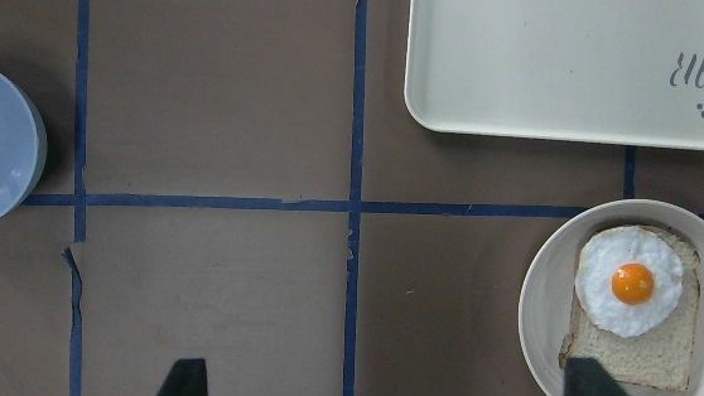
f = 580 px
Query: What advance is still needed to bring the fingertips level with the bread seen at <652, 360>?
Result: 32.3 centimeters
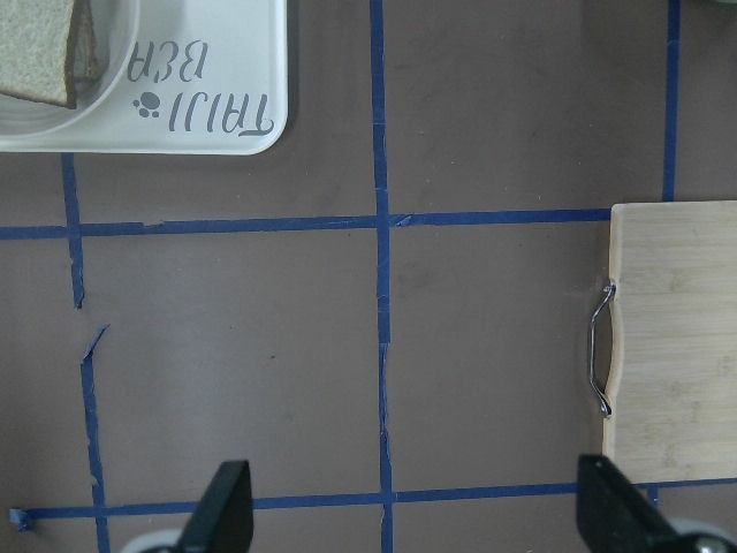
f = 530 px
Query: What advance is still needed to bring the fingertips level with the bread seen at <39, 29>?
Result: 23.4 centimeters
